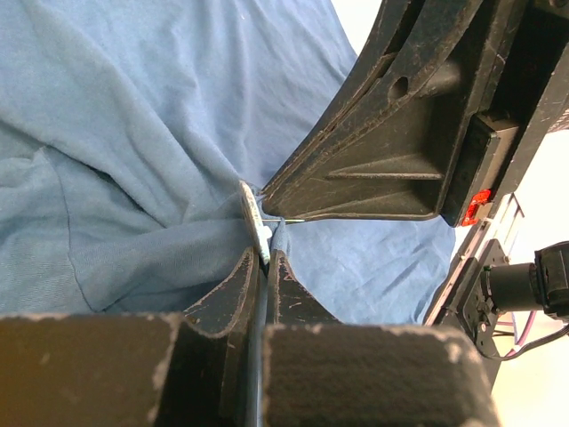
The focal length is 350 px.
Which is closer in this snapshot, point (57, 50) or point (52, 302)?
point (52, 302)

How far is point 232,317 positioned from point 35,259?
12.9 centimetres

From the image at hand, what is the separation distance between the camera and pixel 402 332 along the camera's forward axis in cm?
3.3

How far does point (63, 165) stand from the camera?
17.9cm

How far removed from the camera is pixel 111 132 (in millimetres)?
197

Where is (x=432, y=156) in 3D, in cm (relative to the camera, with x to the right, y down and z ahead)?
(6.3, -2.5, 14.5)

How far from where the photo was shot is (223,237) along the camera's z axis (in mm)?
184

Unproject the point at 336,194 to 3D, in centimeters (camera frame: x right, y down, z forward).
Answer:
(2.4, -1.0, 15.7)

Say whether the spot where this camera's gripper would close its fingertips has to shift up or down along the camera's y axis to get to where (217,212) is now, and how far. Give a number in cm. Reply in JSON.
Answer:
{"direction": "up", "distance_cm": 2.0}

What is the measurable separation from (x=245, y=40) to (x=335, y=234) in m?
0.190

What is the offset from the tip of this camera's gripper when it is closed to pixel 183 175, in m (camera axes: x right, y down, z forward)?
(-0.051, -0.041, 0.049)

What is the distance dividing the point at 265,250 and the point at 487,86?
0.096 m

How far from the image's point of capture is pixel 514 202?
2.230ft

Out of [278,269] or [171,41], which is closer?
[278,269]

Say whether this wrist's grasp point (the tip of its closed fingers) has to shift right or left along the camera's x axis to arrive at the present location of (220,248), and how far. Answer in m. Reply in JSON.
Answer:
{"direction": "left", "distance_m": 0.027}

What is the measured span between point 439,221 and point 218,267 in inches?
13.91

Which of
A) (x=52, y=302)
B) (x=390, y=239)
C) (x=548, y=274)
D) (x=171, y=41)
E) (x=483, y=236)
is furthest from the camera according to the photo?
(x=483, y=236)

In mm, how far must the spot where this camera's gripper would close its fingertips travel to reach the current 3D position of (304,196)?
31

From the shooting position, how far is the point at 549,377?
22.37 inches

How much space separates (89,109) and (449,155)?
19.3 centimetres

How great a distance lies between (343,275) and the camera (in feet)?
1.021

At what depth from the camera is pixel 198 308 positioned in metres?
0.085

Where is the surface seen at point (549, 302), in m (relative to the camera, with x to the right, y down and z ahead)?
(0.316, 0.103, 0.408)

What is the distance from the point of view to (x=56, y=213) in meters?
0.167

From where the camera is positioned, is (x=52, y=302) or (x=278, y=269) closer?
(x=278, y=269)

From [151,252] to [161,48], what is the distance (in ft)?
0.526

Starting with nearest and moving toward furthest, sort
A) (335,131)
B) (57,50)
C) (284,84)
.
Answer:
1. (335,131)
2. (57,50)
3. (284,84)
